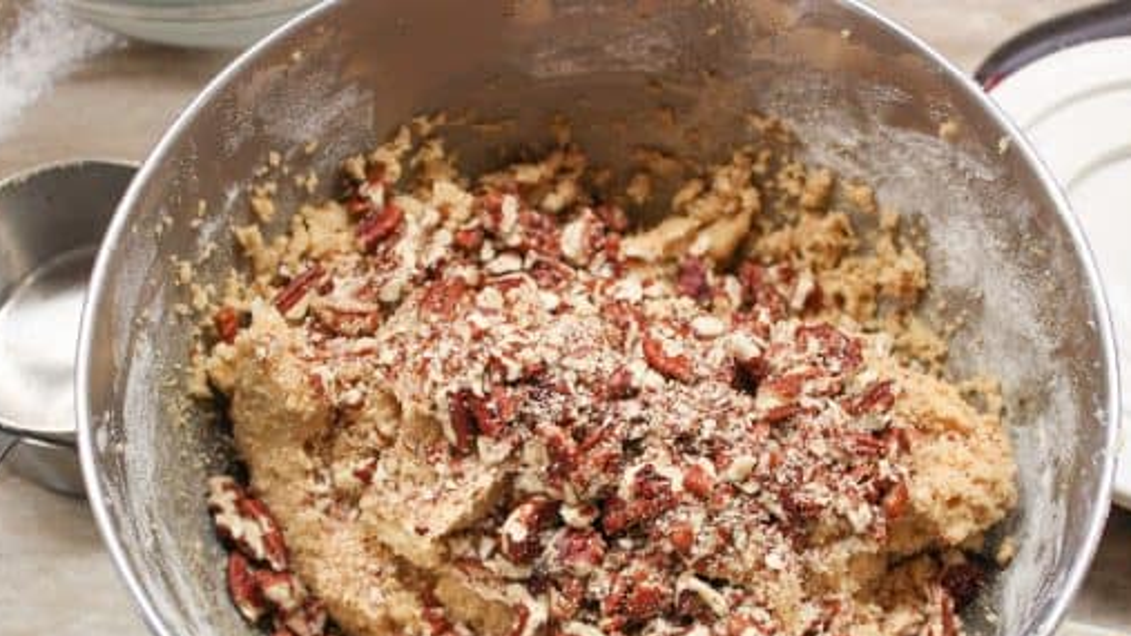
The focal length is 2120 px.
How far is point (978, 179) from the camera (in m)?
0.464
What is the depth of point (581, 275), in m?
0.475
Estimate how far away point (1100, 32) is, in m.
0.552
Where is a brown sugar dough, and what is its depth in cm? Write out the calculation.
Position in the image: (605, 480)
Endpoints: (204, 353), (953, 601)
Size in pixels = √((953 - 204)² + (601 - 353)²) = 789 px
True size ≈ 16.7 cm
Distance from the camera = focal length × true size / size in pixels = 2120 × 16.7 / 789 = 44.9 cm
